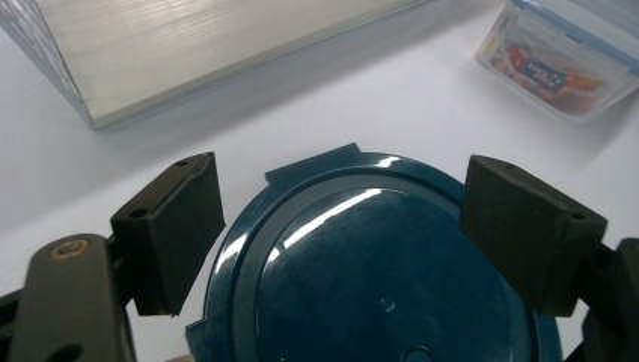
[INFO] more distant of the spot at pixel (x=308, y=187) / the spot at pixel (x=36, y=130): spot at pixel (x=36, y=130)
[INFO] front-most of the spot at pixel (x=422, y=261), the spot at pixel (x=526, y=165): spot at pixel (x=422, y=261)
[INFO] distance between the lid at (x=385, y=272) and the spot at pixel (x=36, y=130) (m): 0.257
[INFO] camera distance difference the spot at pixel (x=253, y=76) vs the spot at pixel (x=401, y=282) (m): 0.133
